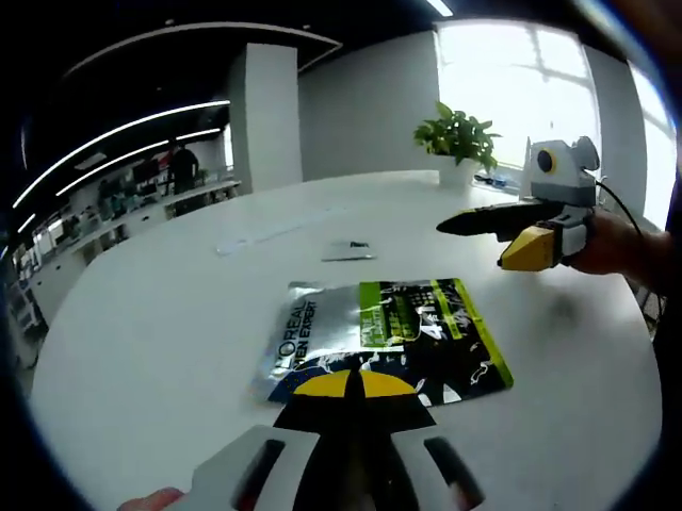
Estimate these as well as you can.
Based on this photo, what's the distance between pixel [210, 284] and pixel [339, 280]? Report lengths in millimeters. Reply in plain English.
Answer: The actual distance between pixel [210, 284] and pixel [339, 280] is close to 148 mm.
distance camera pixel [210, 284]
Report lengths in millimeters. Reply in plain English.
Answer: Pixel [210, 284] appears at a camera distance of 221 mm.
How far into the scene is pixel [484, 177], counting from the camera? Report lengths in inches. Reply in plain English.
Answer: In this image, the depth of pixel [484, 177] is roughly 44.8 in.
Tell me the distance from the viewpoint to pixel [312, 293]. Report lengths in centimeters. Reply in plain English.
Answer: The range from the camera to pixel [312, 293] is 19.5 cm.
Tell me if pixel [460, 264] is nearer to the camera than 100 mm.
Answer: no
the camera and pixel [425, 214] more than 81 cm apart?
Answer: no
